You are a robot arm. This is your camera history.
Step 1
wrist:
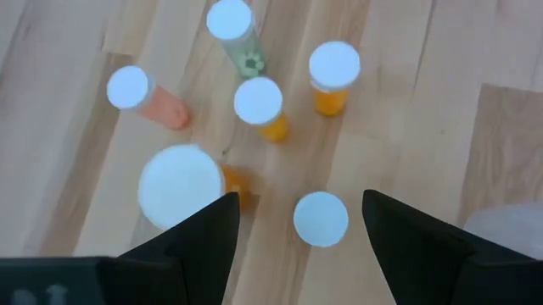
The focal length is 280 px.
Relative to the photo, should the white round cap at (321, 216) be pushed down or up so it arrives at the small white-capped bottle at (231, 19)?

Up.

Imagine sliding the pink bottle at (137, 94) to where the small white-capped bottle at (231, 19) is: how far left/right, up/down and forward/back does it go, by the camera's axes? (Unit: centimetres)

5.4 centimeters to the right; 4.2 centimeters up; 0.2 centimeters back.

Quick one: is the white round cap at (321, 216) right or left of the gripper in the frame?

Right.

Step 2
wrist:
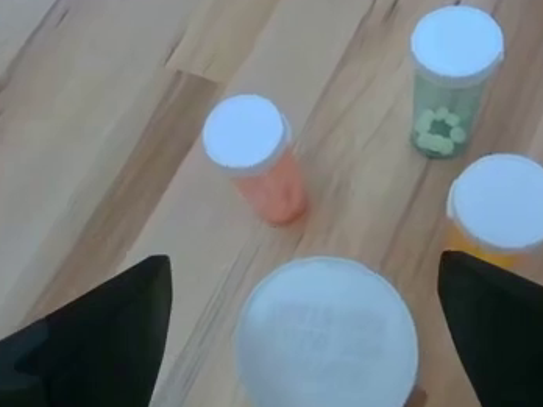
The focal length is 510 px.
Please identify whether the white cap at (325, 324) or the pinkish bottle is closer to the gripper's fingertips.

The white cap.

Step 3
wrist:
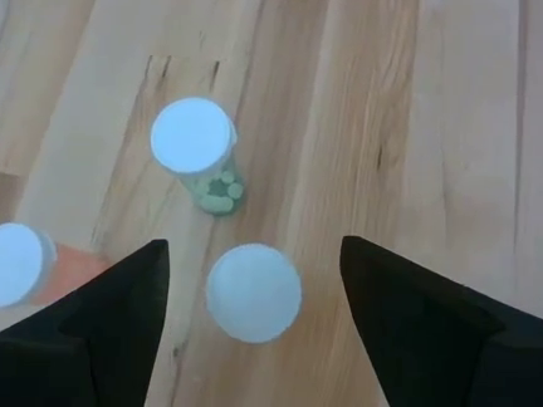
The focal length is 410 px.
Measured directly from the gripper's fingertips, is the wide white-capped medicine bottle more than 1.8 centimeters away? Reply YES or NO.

YES.

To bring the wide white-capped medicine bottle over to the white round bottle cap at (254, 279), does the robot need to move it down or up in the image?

Down.

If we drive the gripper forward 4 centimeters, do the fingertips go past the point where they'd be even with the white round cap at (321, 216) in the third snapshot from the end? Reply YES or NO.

YES.

